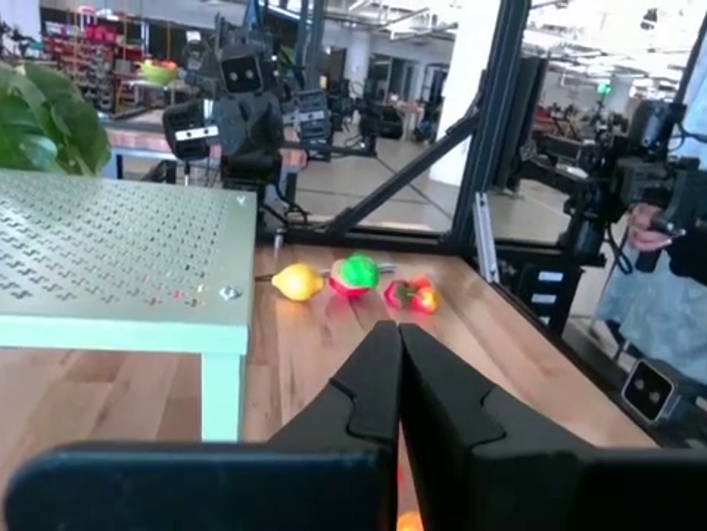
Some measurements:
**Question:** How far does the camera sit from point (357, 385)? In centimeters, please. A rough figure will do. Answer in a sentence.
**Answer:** The image puts point (357, 385) at a depth of 7 centimetres.

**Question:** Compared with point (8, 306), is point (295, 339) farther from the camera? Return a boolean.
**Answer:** true

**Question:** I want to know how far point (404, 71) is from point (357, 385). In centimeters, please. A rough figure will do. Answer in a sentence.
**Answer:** The distance separating point (404, 71) and point (357, 385) is roughly 367 centimetres.

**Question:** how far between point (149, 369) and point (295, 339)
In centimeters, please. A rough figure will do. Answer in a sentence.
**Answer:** Between point (149, 369) and point (295, 339), the distance is 15 centimetres.

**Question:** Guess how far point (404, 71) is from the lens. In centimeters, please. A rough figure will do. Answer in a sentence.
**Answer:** Along the camera's viewing axis, point (404, 71) is 344 centimetres out.

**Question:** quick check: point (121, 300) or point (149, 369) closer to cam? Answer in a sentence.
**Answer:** From the camera's viewpoint, the closer of point (121, 300) and point (149, 369) is point (121, 300).

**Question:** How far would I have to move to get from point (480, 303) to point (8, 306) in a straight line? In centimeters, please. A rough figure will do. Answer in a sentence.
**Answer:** Point (8, 306) lies at a distance from point (480, 303) of about 57 centimetres.

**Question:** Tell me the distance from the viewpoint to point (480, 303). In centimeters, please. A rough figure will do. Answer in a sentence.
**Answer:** Looking through the camera, point (480, 303) is about 67 centimetres away.

